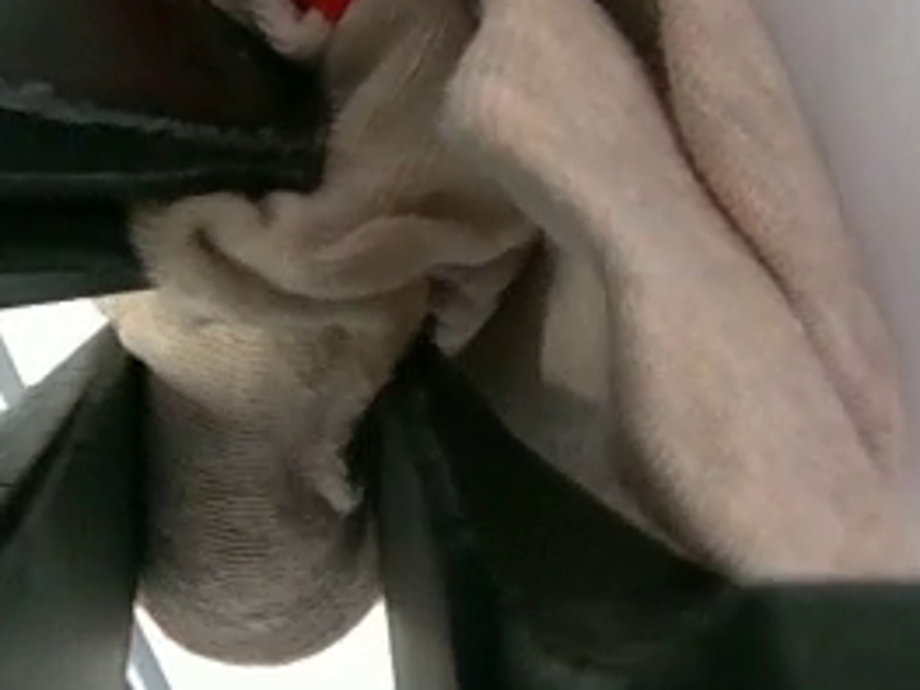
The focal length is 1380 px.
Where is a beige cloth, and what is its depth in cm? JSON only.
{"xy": [575, 180], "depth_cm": 9.2}
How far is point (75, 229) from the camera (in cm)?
9.8
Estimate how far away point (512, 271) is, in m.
0.11
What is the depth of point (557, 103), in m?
0.09
